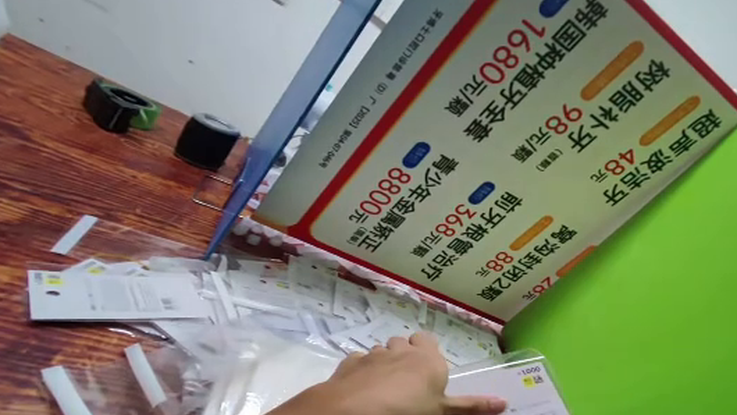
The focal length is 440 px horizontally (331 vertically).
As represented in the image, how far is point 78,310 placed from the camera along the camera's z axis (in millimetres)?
414

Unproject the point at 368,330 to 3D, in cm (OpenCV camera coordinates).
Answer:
(-0.3, 21.6, 57.2)

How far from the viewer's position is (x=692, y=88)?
24.37 inches

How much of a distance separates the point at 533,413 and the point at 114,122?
87.4 cm

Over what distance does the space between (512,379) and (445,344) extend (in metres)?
0.337

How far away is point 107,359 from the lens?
15.00 inches

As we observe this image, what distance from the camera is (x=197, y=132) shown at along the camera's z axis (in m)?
0.909

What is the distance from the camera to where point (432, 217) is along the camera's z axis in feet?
2.423

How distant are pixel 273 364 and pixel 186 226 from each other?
1.299ft

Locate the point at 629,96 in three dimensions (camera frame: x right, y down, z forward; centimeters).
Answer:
(35.9, -20.0, 63.0)

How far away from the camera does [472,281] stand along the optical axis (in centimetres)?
79.0

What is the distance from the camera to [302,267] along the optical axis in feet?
2.313

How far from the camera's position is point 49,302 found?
1.356ft

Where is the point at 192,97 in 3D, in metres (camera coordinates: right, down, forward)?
(-0.626, -0.500, 1.956)

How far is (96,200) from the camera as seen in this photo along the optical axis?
2.091ft
